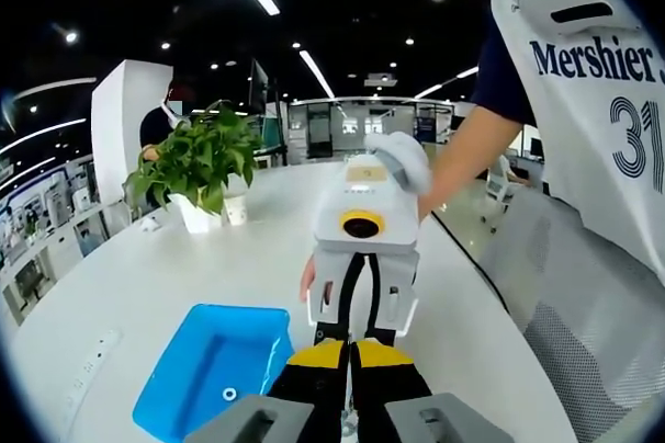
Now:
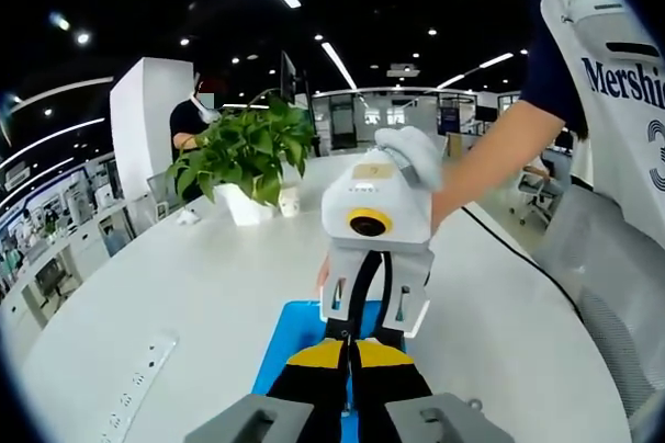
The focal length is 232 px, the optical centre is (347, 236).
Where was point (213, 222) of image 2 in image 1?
[172, 229]
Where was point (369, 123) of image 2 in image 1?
[346, 132]
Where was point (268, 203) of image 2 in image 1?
[213, 212]
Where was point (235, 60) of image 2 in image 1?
[214, 66]
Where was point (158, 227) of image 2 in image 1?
[123, 233]
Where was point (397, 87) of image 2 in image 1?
[375, 96]
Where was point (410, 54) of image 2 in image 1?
[388, 63]
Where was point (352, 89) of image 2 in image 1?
[330, 98]
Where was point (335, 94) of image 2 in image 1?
[312, 103]
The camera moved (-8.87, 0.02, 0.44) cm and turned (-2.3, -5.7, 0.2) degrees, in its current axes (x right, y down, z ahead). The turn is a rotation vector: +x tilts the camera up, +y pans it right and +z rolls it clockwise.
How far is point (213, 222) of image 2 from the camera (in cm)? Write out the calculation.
In image 1: (172, 229)
Lens distortion: too large to triangulate
Estimated depth ≈ 64.4 cm
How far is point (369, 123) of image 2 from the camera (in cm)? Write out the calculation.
In image 1: (346, 132)
Lens distortion: too large to triangulate
Estimated depth ≈ 507.7 cm
